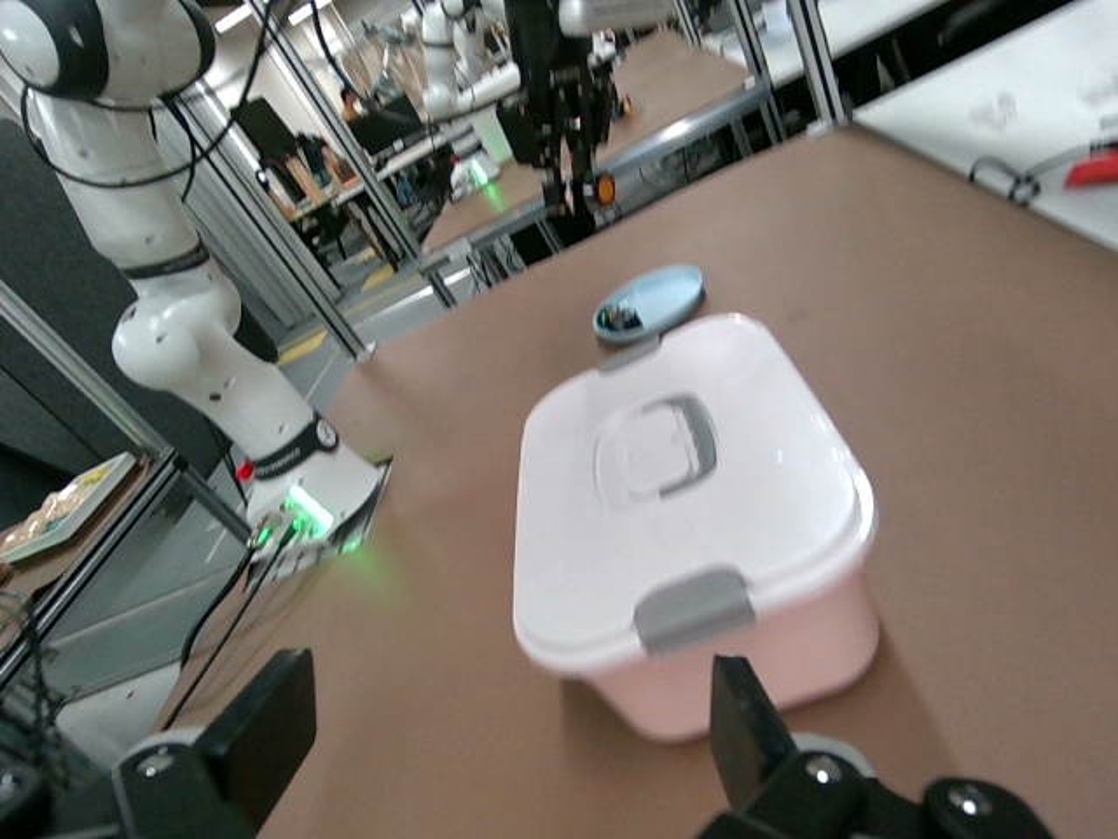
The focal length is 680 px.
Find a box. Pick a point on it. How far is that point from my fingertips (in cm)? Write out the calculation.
Where the fingertips would meet: pixel (518, 668), depth: about 16.4 cm
Box: pixel (696, 514), depth: about 43.4 cm
Forward = object depth - fingertip depth = 43.4 - 16.4 = 27.0 cm
Right of the fingertips: about 9.6 cm
Down from the fingertips: about 0.0 cm
Total distance = sqrt(forward^2 + right^2 + down^2) = sqrt(27.0^2 + 9.6^2 + 0.0^2) = 28.7 cm
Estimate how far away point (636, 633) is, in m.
0.38
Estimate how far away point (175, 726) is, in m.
0.80
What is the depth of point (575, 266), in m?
1.42
